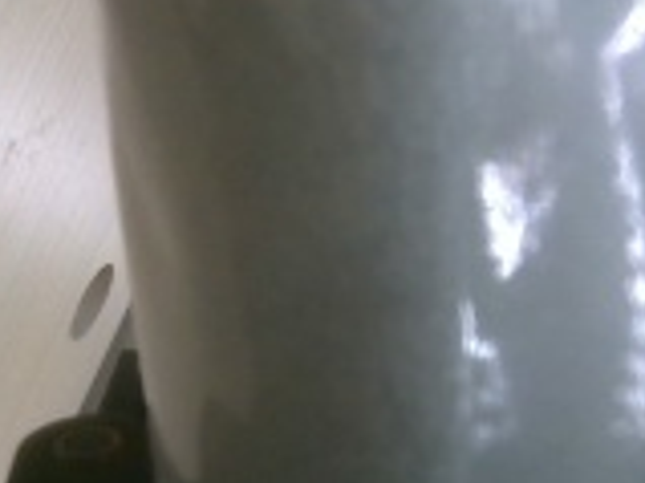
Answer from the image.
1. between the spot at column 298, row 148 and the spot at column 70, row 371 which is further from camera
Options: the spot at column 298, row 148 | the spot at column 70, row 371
the spot at column 70, row 371
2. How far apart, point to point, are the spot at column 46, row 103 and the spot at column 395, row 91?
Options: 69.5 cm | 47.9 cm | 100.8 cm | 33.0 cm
33.0 cm
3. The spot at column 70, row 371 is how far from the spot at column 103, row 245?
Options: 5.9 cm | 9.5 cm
9.5 cm
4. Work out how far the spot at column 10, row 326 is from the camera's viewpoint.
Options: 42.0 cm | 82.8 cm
42.0 cm
